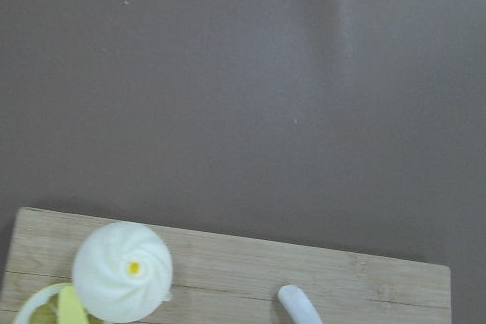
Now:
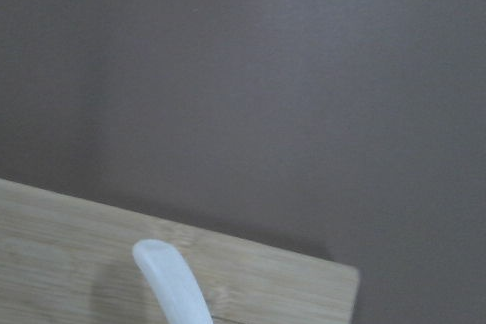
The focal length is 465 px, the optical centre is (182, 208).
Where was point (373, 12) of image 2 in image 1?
[384, 48]
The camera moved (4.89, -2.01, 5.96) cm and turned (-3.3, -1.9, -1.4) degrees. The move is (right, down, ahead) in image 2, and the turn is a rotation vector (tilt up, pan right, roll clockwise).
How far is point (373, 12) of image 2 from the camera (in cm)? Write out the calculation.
Match in image 1: (384, 48)
Lens distortion: small
Corrected for the turn = (384, 48) rotated by (3.3, 1.9, 1.4) degrees = (412, 20)
Disparity in x = 412 - 373 = 39 px
Pixels from centre = 412 - 182 = 230 px
Depth = (focal length * move right - pixels from centre * move ahead) / disparity = (465 * 4.89 - 230 * 5.96) / 39 = (2273.85 - 1370.8) / 39 = 903.05 / 39 = 23.2 cm
